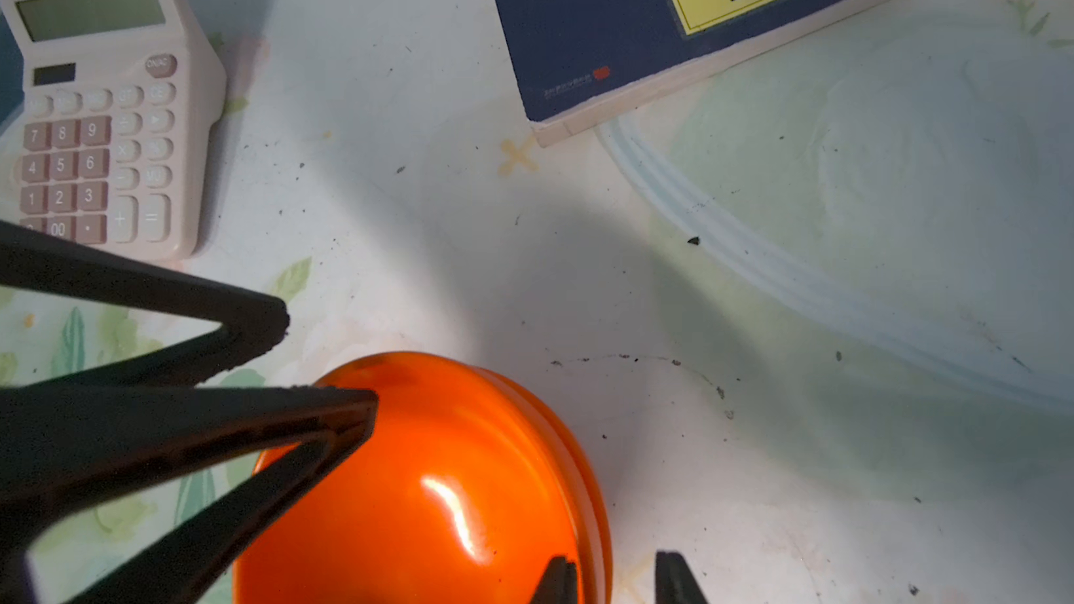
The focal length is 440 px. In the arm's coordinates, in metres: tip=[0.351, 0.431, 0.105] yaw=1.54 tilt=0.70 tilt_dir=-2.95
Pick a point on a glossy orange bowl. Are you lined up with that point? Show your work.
Glossy orange bowl: at (386, 582)
Spot straight below the gripper: (650, 498)
Offset right in the image ~ -0.078 m
Offset up in the image ~ -0.017 m
Image right, in the arm's axes = (cos(yaw), sin(yaw)) = (cos(1.54), sin(1.54)) = (0.031, 1.000)
Image up, in the arm's axes = (-sin(yaw), cos(yaw)) = (-1.000, 0.031)
Move = offset right * image right + offset up * image up = -0.078 * (0.031, 1.000) + (-0.017) * (-1.000, 0.031) = (0.015, -0.079) m
New position = tip + move = (0.351, 0.431) + (0.015, -0.079) = (0.366, 0.352) m
Length of the move = sqrt(0.015**2 + (-0.079)**2) = 0.080 m
Lined up (within 0.02 m)? 0.080 >= 0.02, so no
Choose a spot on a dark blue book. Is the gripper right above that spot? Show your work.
Dark blue book: at (639, 1)
Spot straight below the gripper: (650, 498)
Offset right in the image ~ -0.001 m
Offset up in the image ~ 0.205 m
Image right, in the arm's axes = (cos(yaw), sin(yaw)) = (cos(1.54), sin(1.54)) = (0.031, 1.000)
Image up, in the arm's axes = (-sin(yaw), cos(yaw)) = (-1.000, 0.031)
Move = offset right * image right + offset up * image up = -0.001 * (0.031, 1.000) + 0.205 * (-1.000, 0.031) = (-0.205, 0.005) m
New position = tip + move = (0.351, 0.431) + (-0.205, 0.005) = (0.146, 0.436) m
Length of the move = sqrt((-0.205)**2 + 0.005**2) = 0.205 m
Lined up (within 0.02 m)? 0.205 >= 0.02, so no
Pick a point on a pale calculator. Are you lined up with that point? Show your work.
Pale calculator: at (124, 83)
Spot straight below the gripper: (650, 498)
Offset right in the image ~ -0.277 m
Offset up in the image ~ 0.190 m
Image right, in the arm's axes = (cos(yaw), sin(yaw)) = (cos(1.54), sin(1.54)) = (0.031, 1.000)
Image up, in the arm's axes = (-sin(yaw), cos(yaw)) = (-1.000, 0.031)
Move = offset right * image right + offset up * image up = -0.277 * (0.031, 1.000) + 0.190 * (-1.000, 0.031) = (-0.199, -0.271) m
New position = tip + move = (0.351, 0.431) + (-0.199, -0.271) = (0.152, 0.160) m
Length of the move = sqrt((-0.199)**2 + (-0.271)**2) = 0.336 m
Lined up (within 0.02 m)? 0.336 >= 0.02, so no
